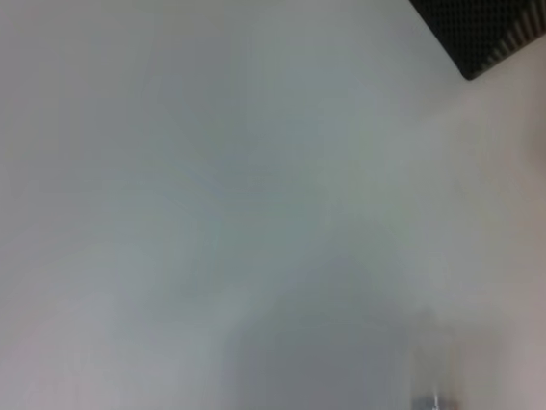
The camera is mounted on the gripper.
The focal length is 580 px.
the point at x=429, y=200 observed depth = 21.0 cm
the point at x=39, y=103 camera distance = 21.7 cm
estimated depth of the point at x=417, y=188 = 21.1 cm
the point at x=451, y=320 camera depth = 20.3 cm
